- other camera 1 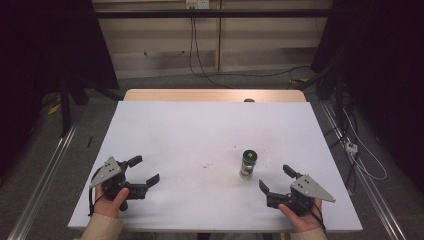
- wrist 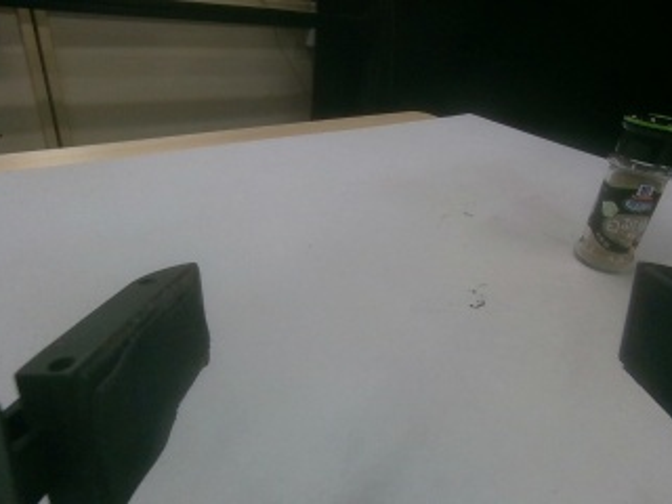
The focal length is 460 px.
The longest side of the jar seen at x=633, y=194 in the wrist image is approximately 0.11 meters.
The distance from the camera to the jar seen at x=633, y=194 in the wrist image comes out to 0.31 meters.
